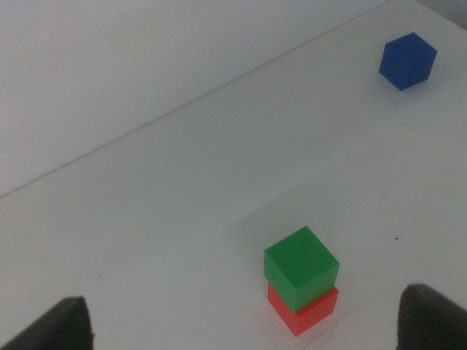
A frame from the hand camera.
Q1. Measure the width of the green cube at (301, 263) from the image.
A1. Close to 65 mm.

Q2. Is the green cube at (301, 263) or the blue cube at (409, 54) the nearer one?
A2. The green cube is closer.

Q3. How broad is the blue cube at (409, 54)?
A3. 78 mm

